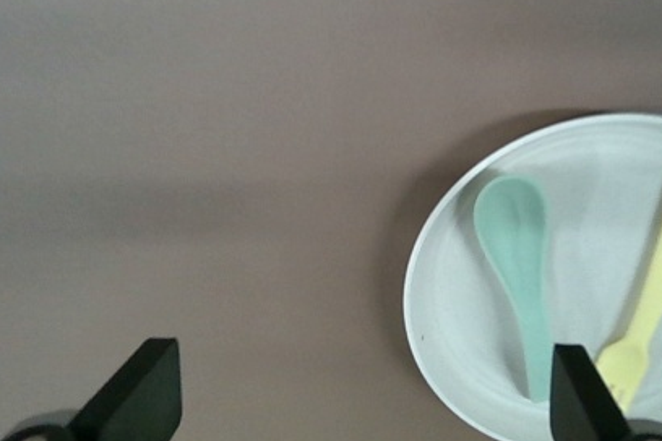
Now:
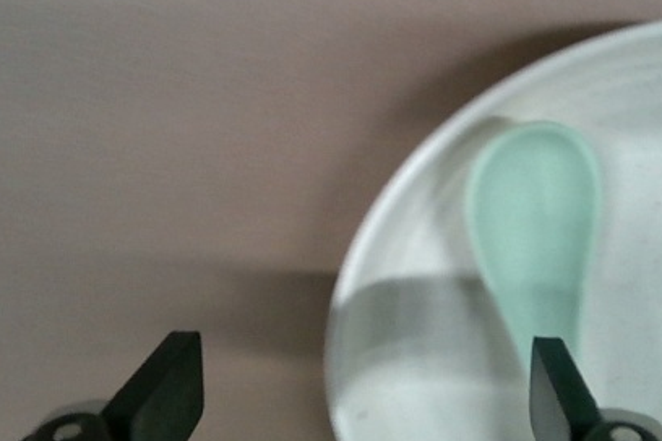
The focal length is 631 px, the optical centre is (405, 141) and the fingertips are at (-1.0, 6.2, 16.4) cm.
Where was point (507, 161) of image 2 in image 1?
[496, 196]
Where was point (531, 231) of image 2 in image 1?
[512, 229]
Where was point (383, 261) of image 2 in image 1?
[429, 250]
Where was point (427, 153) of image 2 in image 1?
[451, 192]
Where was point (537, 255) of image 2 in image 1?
[516, 242]
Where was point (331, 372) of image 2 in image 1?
[406, 320]
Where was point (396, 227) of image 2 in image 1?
[436, 232]
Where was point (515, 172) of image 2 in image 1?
[501, 203]
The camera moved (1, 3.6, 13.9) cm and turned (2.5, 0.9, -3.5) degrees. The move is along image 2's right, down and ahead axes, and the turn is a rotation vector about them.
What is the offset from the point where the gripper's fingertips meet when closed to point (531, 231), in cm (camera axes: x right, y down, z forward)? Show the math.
Match in image 1: (512, 229)
Lens distortion: small
Corrected for the turn = (512, 229) rotated by (-2.5, -0.9, 3.5) degrees = (496, 263)
Parallax in x = 496 - 531 = -35 px
Pixels from centre = 496 - 405 = 91 px
Depth = (focal length * move right - pixels from centre * move ahead) / parallax = (631 * 1 - 91 * 13.9) / (-35) = (631 - 1264.9) / (-35) = -633.9 / (-35) = 18.1 cm
Right of the camera = (x - centre x) * depth / focal length = (531 - 405) * 18.1 / 631 = 3.6 cm
Down from the camera = (y - centre y) * depth / focal length = (231 - 141) * 18.1 / 631 = 2.6 cm
From the fingertips = (right, down, depth) - fingertips = (3.6, 2.6, 18.1) - (-1.0, 6.2, 16.4) = (4.6, -3.6, 1.7) cm
Is that point where the fingertips would close? no
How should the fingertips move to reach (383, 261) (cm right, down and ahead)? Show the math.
Match in image 1: (429, 250)
Lens distortion: small
Corrected for the turn = (429, 250) rotated by (-2.5, -0.9, 3.5) degrees = (412, 279)
Parallax in x = 412 - 383 = 29 px
Pixels from centre = 412 - 405 = 7 px
Depth = (focal length * move right - pixels from centre * move ahead) / parallax = (631 * 1 - 7 * 13.9) / 29 = (631 - 97.3) / 29 = 533.7 / 29 = 18.4 cm
Right of the camera = (x - centre x) * depth / focal length = (383 - 405) * 18.4 / 631 = -0.6 cm
Down from the camera = (y - centre y) * depth / focal length = (261 - 141) * 18.4 / 631 = 3.5 cm
From the fingertips = (right, down, depth) - fingertips = (-0.6, 3.5, 18.4) - (-1.0, 6.2, 16.4) = (0.4, -2.7, 2.0) cm
Is that point where the fingertips would close? no
